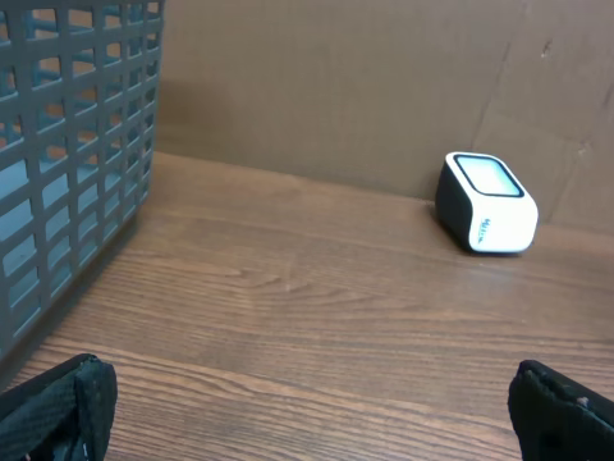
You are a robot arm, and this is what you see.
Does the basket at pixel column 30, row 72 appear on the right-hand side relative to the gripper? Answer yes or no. No.
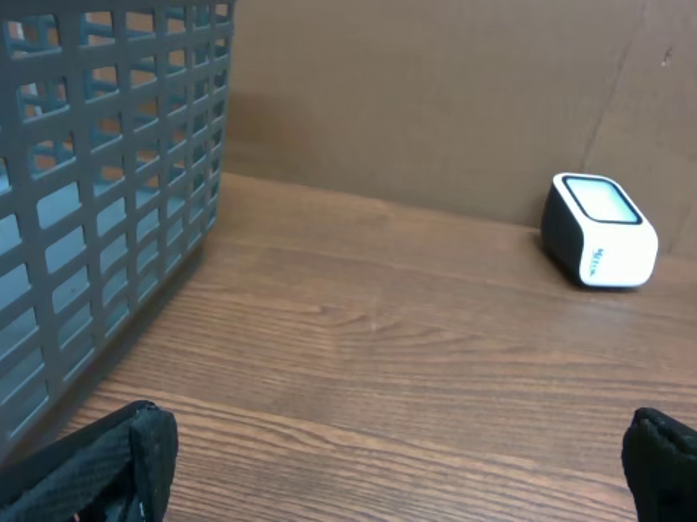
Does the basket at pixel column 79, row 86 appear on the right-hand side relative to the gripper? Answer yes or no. No.
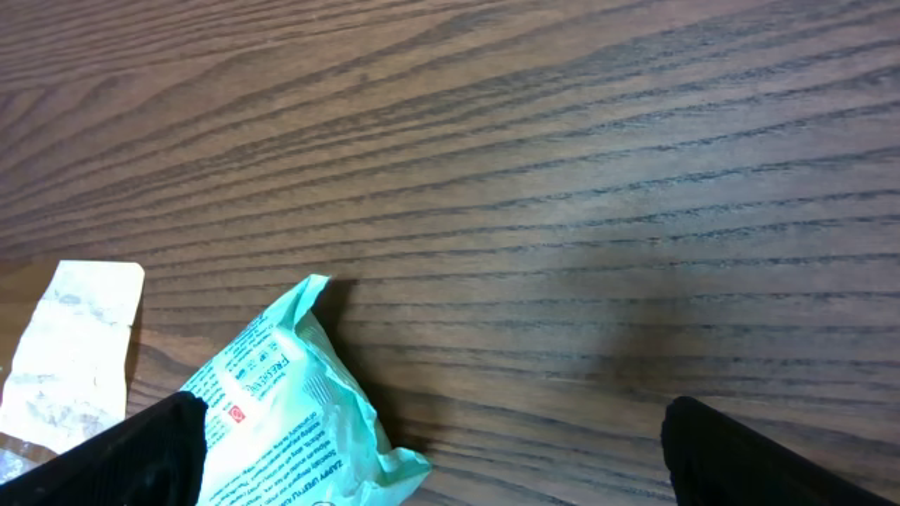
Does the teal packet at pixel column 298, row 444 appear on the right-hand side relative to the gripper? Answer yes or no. No.
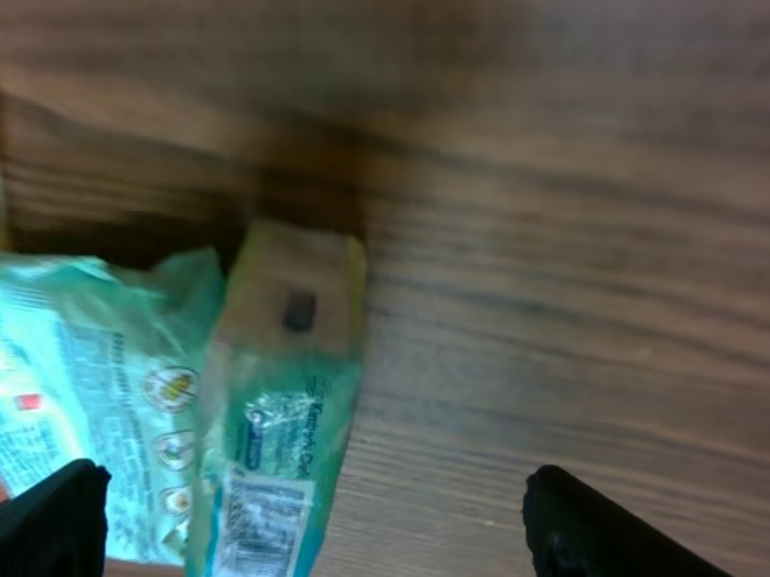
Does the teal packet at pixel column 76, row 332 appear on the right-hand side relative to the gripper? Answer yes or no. No.
